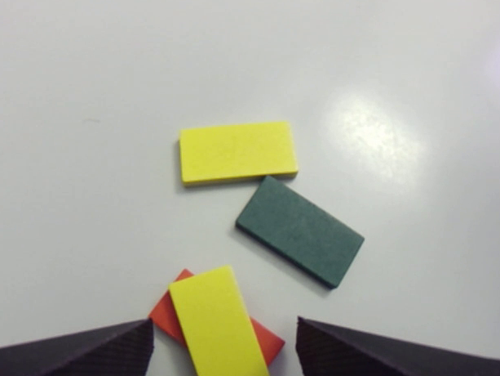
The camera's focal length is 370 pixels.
If a sheet were pulled sideways across the picture so it covered the red brick at column 165, row 316 before the green brick at column 300, row 231, which side would it come from, right or left? Answer: left
False or true: from the camera, it is false that the green brick at column 300, row 231 is right of the red brick at column 165, row 316? Answer: false
